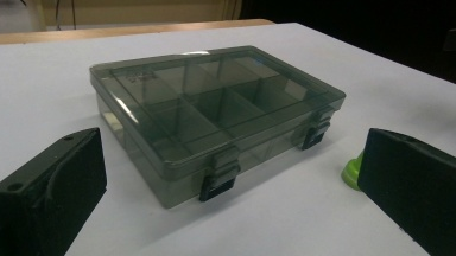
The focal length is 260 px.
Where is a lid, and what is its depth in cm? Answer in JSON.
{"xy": [197, 100], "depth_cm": 21.9}
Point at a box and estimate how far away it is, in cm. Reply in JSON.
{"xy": [164, 112], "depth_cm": 18.6}
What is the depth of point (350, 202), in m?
0.203
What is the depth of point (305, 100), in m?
0.229
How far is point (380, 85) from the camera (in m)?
0.405
